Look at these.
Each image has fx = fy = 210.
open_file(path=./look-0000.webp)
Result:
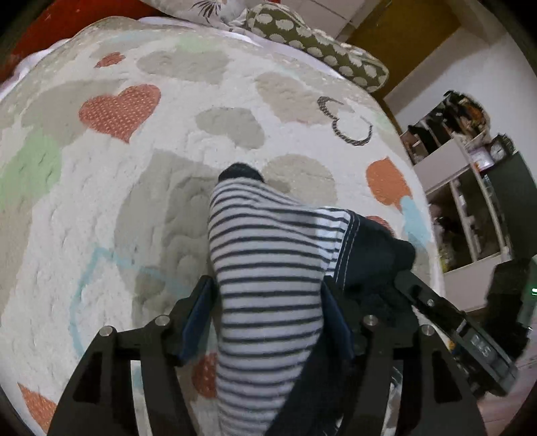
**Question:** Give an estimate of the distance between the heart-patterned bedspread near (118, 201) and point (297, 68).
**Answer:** roughly 15.0 inches

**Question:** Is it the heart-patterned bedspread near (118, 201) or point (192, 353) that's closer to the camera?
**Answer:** point (192, 353)

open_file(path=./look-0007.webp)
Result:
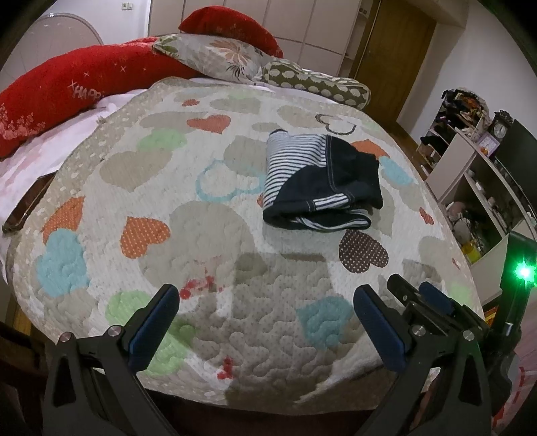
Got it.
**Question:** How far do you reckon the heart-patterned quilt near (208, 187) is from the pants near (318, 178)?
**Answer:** roughly 5.5 inches

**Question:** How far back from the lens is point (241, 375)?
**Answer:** roughly 5.8 inches

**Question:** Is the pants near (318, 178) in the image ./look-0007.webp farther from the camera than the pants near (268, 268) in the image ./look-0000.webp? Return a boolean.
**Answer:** true

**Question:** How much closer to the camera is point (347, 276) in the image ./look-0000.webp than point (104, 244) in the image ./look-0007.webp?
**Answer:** 2.4 inches

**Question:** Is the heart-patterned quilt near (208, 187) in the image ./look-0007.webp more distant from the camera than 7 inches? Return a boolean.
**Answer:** true

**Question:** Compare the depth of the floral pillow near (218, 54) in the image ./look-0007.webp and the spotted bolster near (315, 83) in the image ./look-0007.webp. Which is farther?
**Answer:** the spotted bolster

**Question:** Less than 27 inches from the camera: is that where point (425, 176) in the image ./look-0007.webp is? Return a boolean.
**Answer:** false

